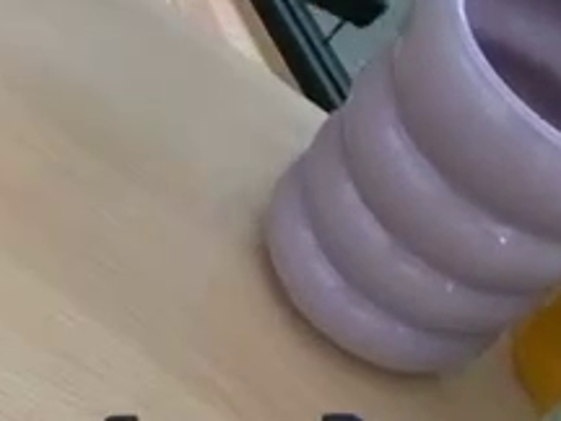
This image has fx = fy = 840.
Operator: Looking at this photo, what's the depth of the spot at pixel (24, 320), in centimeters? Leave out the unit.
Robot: 23.5
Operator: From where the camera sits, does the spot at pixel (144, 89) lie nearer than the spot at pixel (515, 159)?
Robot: no
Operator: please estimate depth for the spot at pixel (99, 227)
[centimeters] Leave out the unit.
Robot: 26.8
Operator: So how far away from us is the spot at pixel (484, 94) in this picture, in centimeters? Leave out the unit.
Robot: 21.8
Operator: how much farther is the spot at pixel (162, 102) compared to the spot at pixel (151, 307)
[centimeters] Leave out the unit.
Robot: 5.6
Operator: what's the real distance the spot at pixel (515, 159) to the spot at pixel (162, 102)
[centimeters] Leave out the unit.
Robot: 14.3
